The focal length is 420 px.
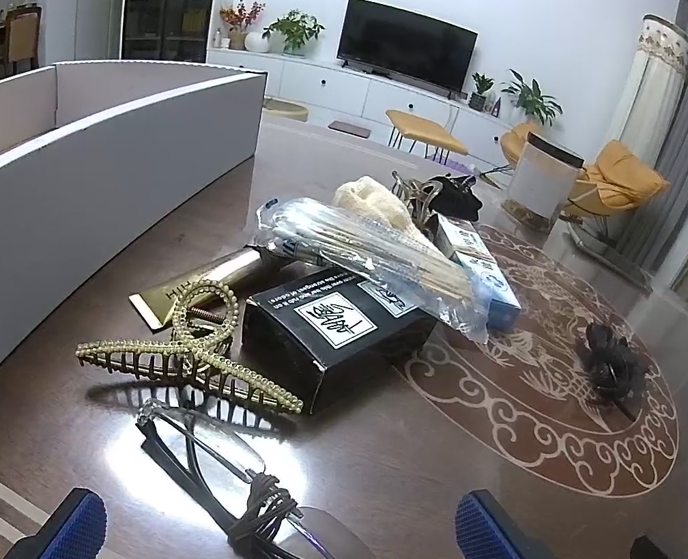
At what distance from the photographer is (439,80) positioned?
271.6 centimetres

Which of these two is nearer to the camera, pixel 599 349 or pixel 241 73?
pixel 599 349

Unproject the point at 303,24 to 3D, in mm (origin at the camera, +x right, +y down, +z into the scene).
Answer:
(-202, -1890, 2663)

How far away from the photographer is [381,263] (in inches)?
9.42

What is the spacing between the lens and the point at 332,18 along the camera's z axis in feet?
8.602

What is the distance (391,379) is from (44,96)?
528 millimetres

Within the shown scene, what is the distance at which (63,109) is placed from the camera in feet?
1.466

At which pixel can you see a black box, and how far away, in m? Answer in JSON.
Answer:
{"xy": [336, 330], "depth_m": 0.200}

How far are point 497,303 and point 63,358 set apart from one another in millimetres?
279

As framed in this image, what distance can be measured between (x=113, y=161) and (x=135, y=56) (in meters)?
3.433

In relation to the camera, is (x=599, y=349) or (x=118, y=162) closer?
(x=118, y=162)

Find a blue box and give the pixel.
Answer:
[482,272]

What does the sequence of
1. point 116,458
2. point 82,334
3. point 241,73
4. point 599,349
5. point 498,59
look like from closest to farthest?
1. point 116,458
2. point 82,334
3. point 599,349
4. point 241,73
5. point 498,59

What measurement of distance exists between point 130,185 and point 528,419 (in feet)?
0.973

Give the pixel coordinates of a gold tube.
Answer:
[168,298]

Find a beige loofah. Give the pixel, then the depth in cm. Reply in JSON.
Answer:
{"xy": [373, 204], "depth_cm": 29.6}

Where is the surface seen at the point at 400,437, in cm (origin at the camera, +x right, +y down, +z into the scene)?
(3.0, 7.9, 20.2)

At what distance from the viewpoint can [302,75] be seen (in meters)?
2.742

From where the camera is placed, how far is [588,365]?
30.7 cm

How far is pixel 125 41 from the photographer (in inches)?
107.03

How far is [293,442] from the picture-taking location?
18.2 centimetres
